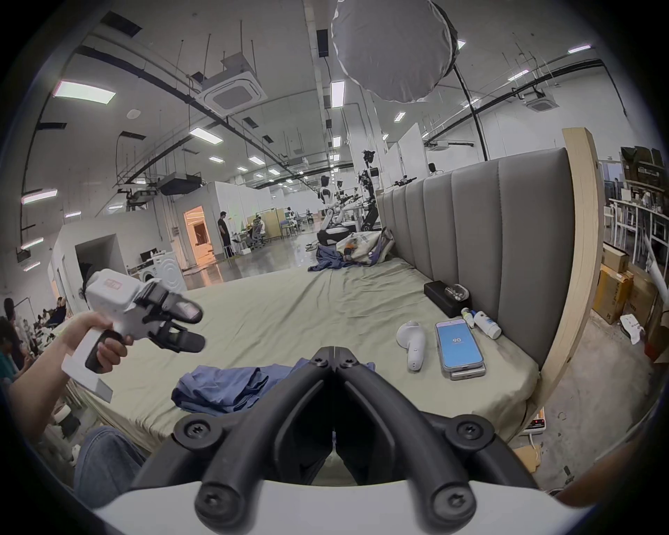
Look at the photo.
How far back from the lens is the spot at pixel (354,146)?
Approximately 556.5 cm.
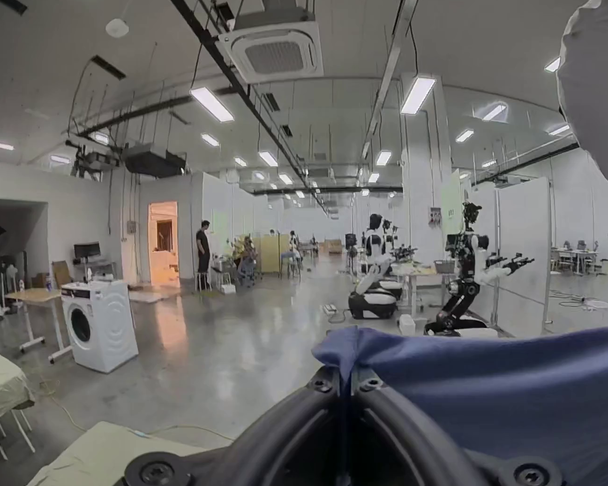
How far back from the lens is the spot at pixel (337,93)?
Approximately 599.9 cm.
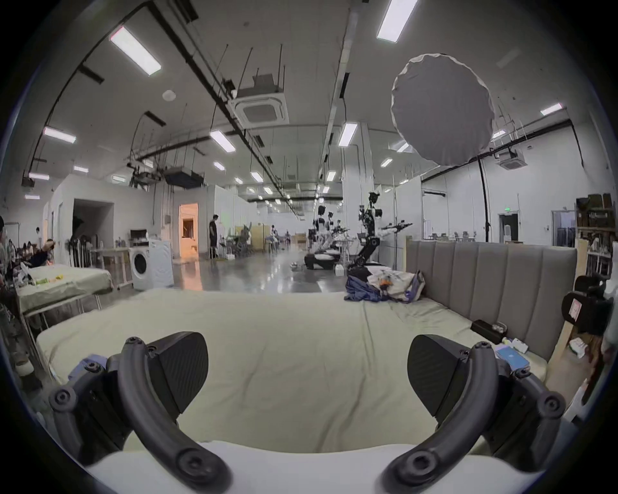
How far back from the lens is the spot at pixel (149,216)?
Approximately 554.9 cm.
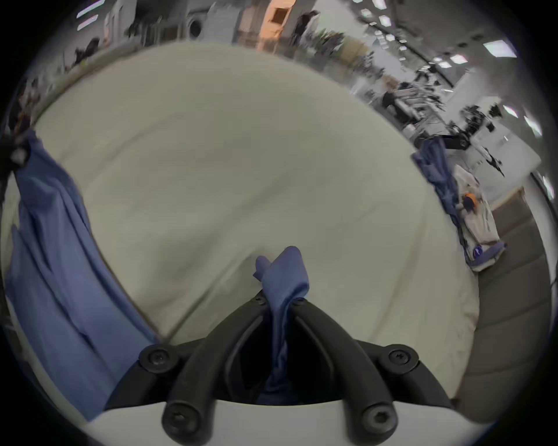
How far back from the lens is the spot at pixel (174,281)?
Approximately 8.3 cm.
